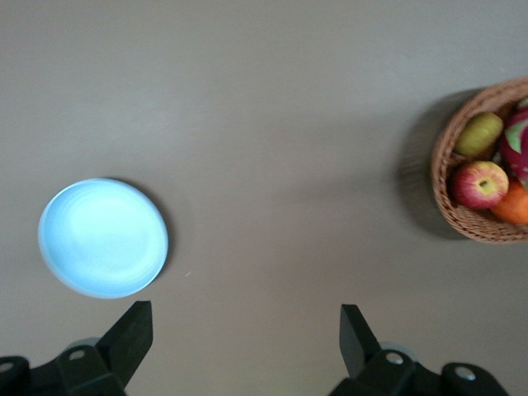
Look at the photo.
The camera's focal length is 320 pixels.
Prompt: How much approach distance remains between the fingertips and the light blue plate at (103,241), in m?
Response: Along the gripper's pointing direction, the light blue plate at (103,241) lies ahead of the fingertips by 0.360 metres.

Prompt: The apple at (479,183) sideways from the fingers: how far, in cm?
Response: Lining my fingers up with the apple at (479,183) takes a sideways move of 32.1 centimetres to the right.

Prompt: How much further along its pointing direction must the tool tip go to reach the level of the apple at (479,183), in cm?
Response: The gripper's remaining advance to be level with the apple at (479,183) is 30.6 centimetres.

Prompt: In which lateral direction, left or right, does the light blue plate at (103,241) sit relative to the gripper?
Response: To bring the tool in line with the light blue plate at (103,241), nudge it left.

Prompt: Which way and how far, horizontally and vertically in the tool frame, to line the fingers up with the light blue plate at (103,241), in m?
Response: In gripper coordinates, pointing the fingers straight at the light blue plate at (103,241) calls for a shift of 0.260 metres to the left and 0.035 metres down.

